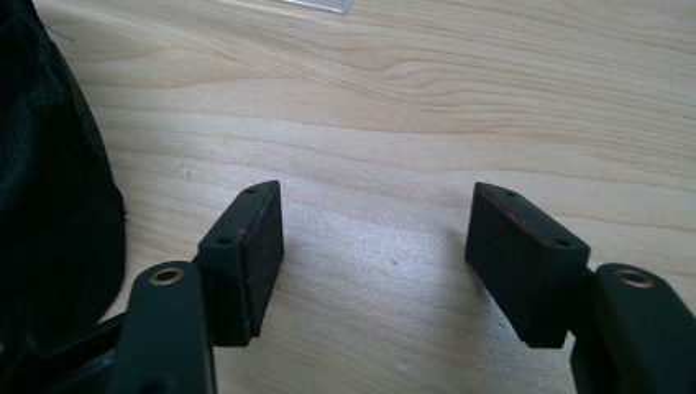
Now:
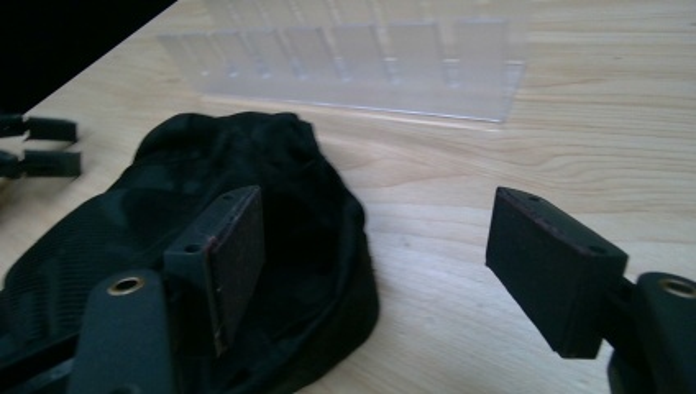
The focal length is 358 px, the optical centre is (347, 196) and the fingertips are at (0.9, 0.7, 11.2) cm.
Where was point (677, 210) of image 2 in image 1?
[525, 133]
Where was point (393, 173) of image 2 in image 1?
[185, 69]
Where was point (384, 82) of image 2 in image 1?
out of view
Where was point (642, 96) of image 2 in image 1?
[501, 1]
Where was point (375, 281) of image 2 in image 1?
[126, 230]
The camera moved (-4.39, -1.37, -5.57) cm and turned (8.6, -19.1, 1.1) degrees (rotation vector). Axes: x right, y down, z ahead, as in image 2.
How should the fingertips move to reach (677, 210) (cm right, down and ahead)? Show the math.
Same point in image 1: (525, 133)
Lens distortion: small
Without the rotation = (525, 133) rotated by (-8.6, 19.1, -1.1) degrees = (705, 173)
Parallax in y = 173 - 210 = -37 px
Pixels from centre = 173 - 196 = -23 px
Depth = (focal length · move down - pixels from centre · move ahead) / parallax = (358 · (-1.37) - (-23) · (-5.57)) / (-37) = (-490.46 - 128.11) / (-37) = -618.57 / (-37) = 16.7 cm
Right of the camera = (x - centre x) · depth / focal length = (677 - 347) · 16.7 / 358 = 15.4 cm
Down from the camera = (y - centre y) · depth / focal length = (210 - 196) · 16.7 / 358 = 0.7 cm
Offset = (right, down, depth) - fingertips = (15.4, 0.7, 16.7) - (0.9, 0.7, 11.2) = (14.5, 0.0, 5.5) cm
Between the fingers? no
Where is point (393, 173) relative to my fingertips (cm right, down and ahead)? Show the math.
Same point in image 1: (185, 69)
Lens distortion: small
Without the rotation = (185, 69) rotated by (-8.6, 19.1, -1.1) degrees = (316, 137)
Parallax in x = 316 - 393 = -77 px
Pixels from centre = 316 - 347 = -31 px
Depth = (focal length · move right - pixels from centre · move ahead) / parallax = (358 · (-4.39) - (-31) · (-5.57)) / (-77) = (-1571.62 - 172.67) / (-77) = -1744.29 / (-77) = 22.7 cm
Right of the camera = (x - centre x) · depth / focal length = (393 - 347) · 22.7 / 358 = 2.9 cm
Down from the camera = (y - centre y) · depth / focal length = (173 - 196) · 22.7 / 358 = -1.5 cm
Offset = (right, down, depth) - fingertips = (2.9, -1.5, 22.7) - (0.9, 0.7, 11.2) = (2.0, -2.2, 11.5) cm
Between the fingers? no
